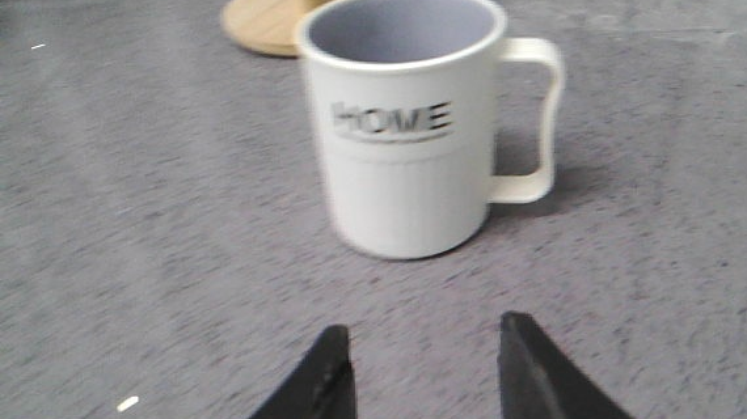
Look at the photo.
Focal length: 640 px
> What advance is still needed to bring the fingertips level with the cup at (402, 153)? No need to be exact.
15 centimetres more.
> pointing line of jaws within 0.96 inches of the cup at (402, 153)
Yes.
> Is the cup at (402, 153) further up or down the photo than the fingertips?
In the photo, the cup at (402, 153) appears further up.
